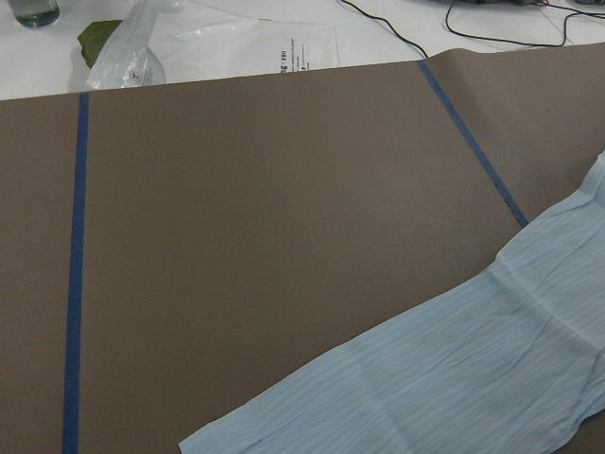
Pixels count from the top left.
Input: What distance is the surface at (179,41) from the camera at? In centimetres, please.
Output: 66.0
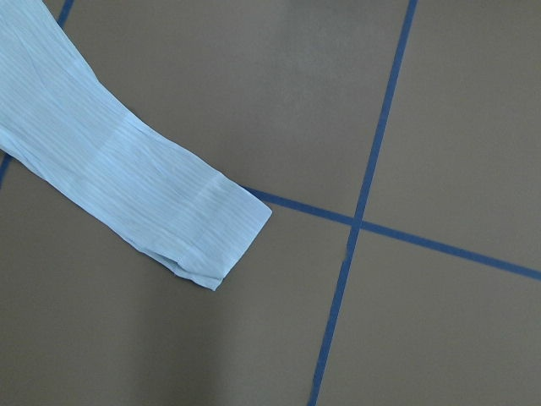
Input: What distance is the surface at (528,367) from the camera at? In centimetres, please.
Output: 43.7
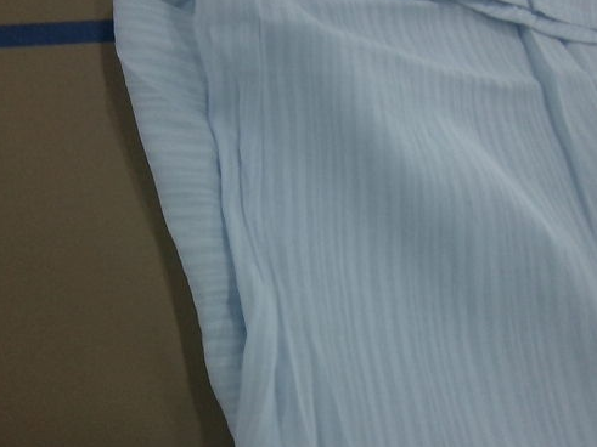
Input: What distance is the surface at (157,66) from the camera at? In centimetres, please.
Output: 21.3
